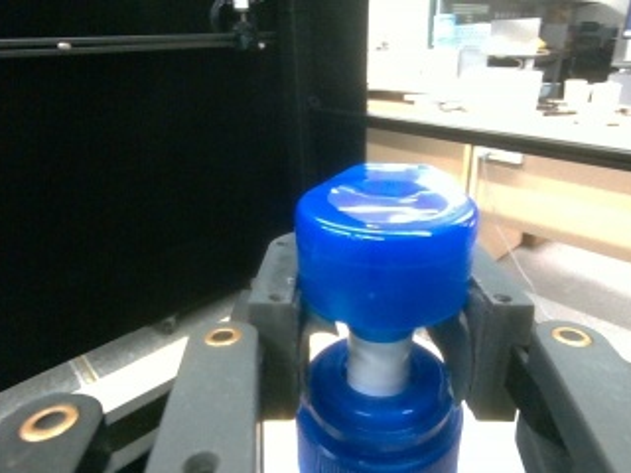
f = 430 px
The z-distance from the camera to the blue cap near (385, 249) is 0.07m.
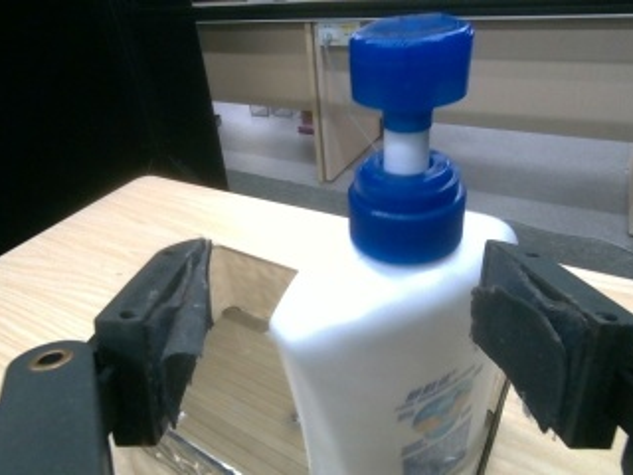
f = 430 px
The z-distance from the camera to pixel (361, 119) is 2.02m.
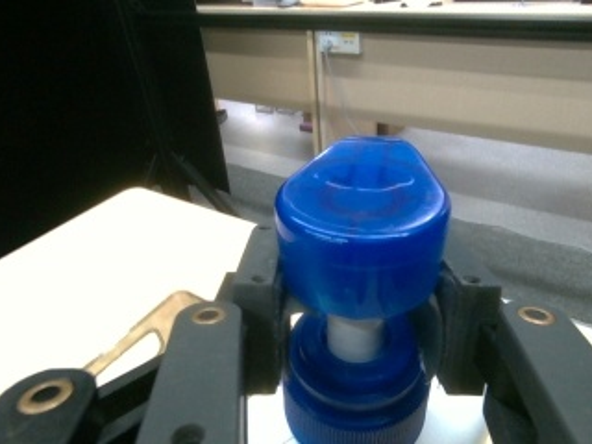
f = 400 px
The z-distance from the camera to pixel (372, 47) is 1.44m.
